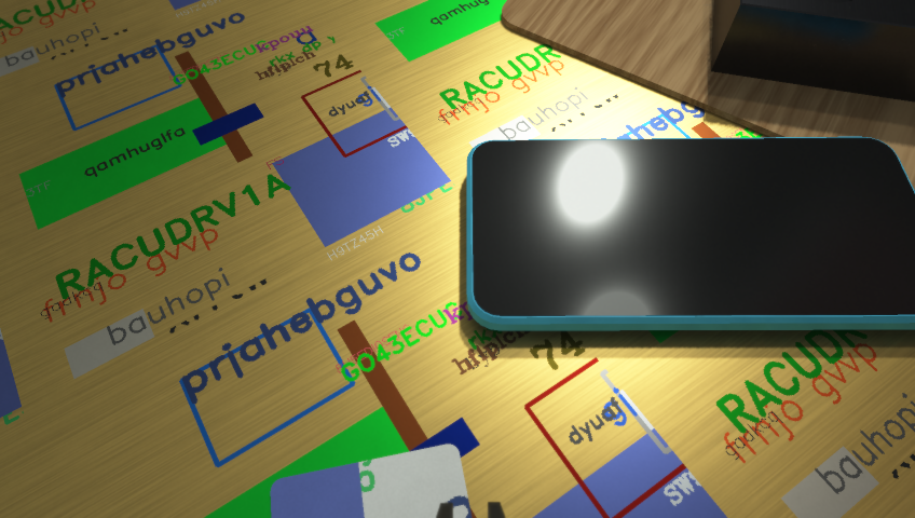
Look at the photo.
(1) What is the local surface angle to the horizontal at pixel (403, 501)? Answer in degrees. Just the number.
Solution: 0
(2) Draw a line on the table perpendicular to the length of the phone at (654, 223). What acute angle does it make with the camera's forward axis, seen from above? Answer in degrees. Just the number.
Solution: 0
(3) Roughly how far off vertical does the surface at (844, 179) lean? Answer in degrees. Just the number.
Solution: 90
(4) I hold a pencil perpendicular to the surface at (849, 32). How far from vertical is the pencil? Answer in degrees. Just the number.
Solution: 90
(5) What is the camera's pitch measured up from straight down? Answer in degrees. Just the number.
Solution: 31
